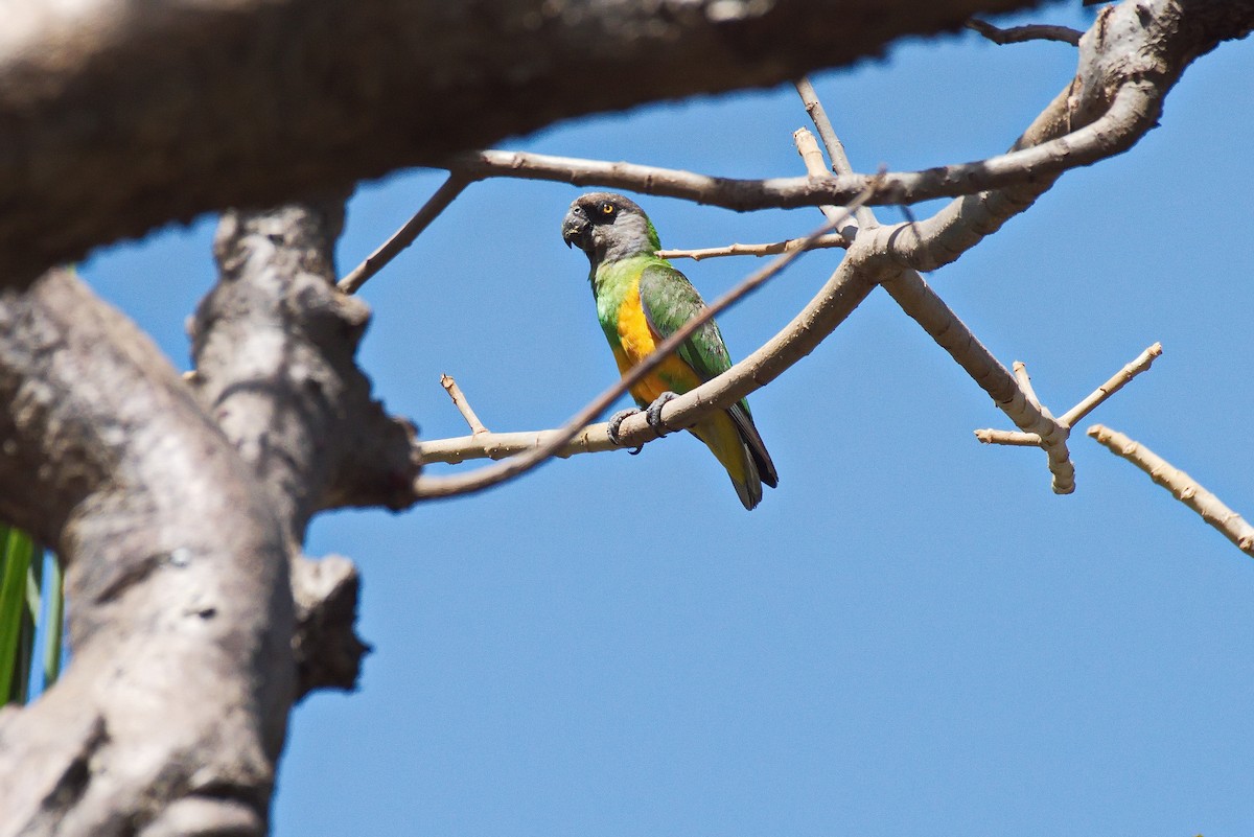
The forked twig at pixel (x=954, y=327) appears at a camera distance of 118 cm.
